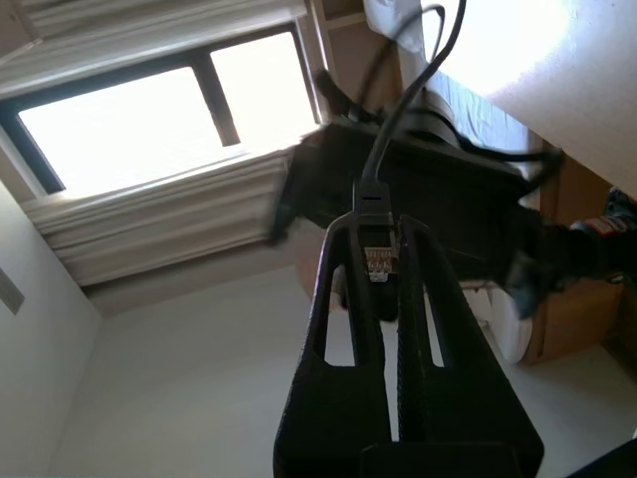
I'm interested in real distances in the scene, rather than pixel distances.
<question>The spot at pixel (193, 92) is how far from the spot at pixel (184, 240)?</question>
<answer>0.83 metres</answer>
<question>Estimate how far from the lens the spot at pixel (257, 202) is.</question>
<answer>2.56 metres</answer>
<question>How far away from the viewer does the spot at pixel (178, 364) sit?</question>
<answer>2.35 metres</answer>
<question>how about the spot at pixel (184, 240), is it farther than 2 metres from the camera
Yes or no?</question>
<answer>yes</answer>
<question>How much distance separates the camera from the spot at pixel (225, 107)?</question>
<answer>2.43 metres</answer>
<question>How far apart, point to point, are the spot at pixel (225, 107) and the spot at pixel (244, 455)?</question>
<answer>1.70 metres</answer>
<question>quick check: the spot at pixel (244, 455) or the spot at pixel (175, 258) closer to cam?</question>
<answer>the spot at pixel (244, 455)</answer>
